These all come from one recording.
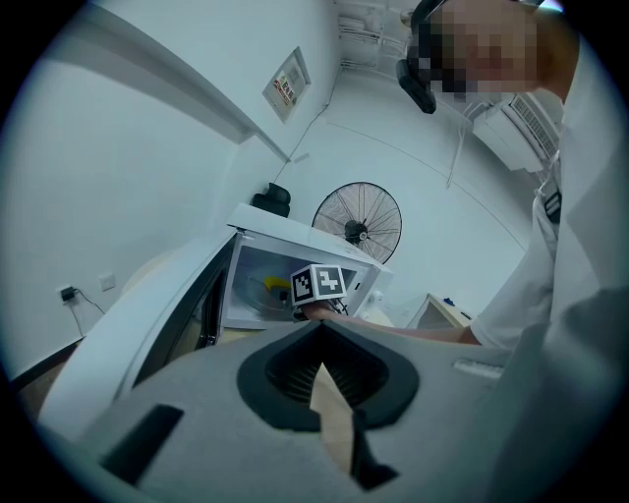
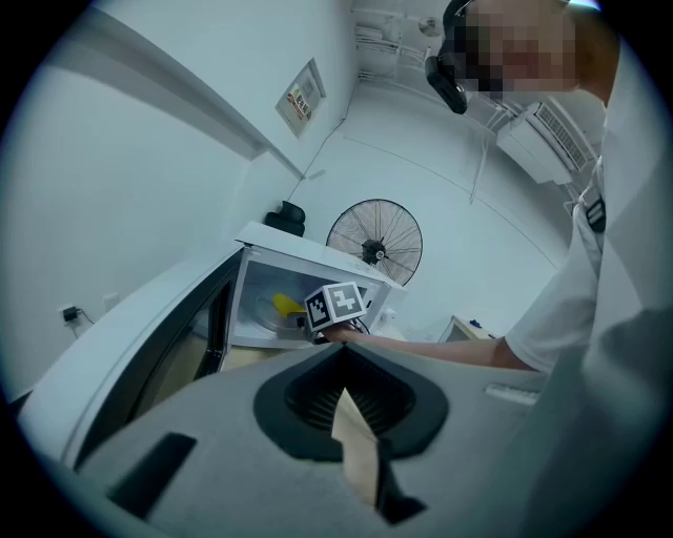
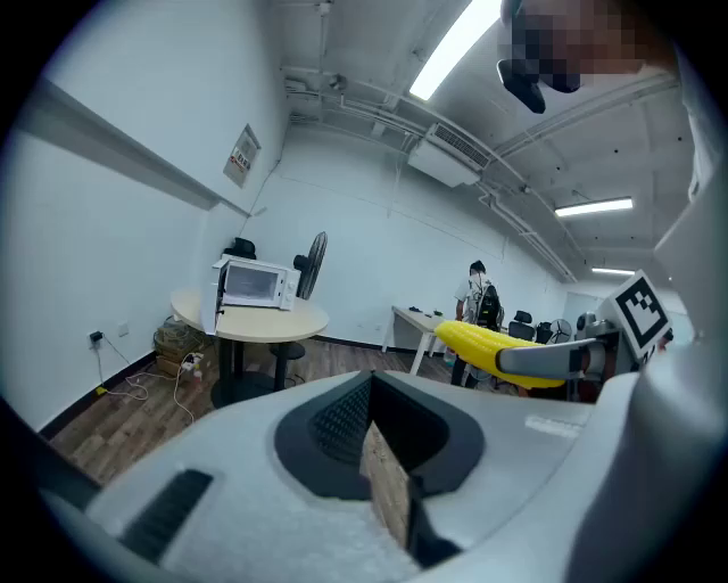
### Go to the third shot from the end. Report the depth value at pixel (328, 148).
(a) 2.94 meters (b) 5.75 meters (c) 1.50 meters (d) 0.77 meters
c

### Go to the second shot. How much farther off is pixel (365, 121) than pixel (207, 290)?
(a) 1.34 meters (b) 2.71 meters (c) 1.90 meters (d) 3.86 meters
a

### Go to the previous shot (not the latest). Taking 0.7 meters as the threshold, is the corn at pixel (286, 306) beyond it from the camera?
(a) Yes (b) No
b

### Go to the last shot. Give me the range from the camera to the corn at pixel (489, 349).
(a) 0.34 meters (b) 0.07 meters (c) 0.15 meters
c

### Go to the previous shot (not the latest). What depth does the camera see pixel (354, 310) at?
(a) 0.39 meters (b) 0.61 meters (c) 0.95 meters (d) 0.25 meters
d

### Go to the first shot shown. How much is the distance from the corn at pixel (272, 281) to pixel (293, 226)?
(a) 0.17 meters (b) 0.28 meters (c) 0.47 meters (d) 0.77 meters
a

